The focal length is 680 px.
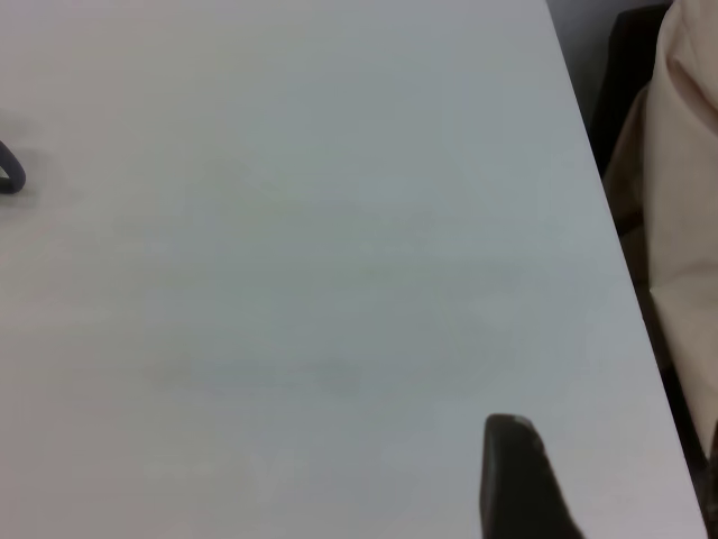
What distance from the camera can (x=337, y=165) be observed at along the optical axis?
23.76 inches

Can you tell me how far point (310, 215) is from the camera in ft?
1.884

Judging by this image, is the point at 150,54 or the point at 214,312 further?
the point at 150,54

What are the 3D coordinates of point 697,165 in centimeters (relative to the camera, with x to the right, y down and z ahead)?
(30.9, -9.9, 61.8)

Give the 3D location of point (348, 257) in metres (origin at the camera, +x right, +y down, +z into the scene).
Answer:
(-0.004, -0.015, 0.553)

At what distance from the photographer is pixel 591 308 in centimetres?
53.9

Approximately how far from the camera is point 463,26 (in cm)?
70.8

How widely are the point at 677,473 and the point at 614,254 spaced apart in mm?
180

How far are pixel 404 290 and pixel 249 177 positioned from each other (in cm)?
17.0

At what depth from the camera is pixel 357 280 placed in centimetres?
54.3

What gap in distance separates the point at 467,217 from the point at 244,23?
31.3 centimetres

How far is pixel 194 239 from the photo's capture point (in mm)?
555

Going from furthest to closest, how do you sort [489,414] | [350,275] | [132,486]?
[350,275], [489,414], [132,486]

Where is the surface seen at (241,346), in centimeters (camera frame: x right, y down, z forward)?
(-8.3, 5.3, 50.8)

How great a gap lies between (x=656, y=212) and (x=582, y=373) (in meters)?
0.233

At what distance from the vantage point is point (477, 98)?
0.655 m

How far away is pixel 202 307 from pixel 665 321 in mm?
415

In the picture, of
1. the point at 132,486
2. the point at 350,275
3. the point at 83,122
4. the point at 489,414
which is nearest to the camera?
the point at 132,486

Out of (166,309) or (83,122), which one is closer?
(166,309)

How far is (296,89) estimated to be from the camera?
0.650 meters

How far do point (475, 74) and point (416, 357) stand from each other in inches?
12.33

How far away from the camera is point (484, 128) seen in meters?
0.635
